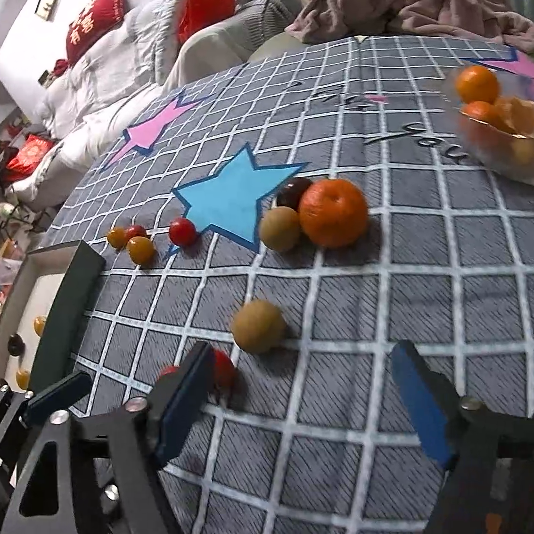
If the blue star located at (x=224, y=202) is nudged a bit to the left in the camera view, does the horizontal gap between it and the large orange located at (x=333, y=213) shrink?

no

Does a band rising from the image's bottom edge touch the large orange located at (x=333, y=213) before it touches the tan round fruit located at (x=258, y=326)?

no

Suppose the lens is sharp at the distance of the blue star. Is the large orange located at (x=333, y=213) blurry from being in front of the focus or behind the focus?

in front of the focus

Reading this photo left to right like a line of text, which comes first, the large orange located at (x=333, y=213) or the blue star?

the blue star

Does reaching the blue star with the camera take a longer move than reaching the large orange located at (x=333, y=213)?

yes

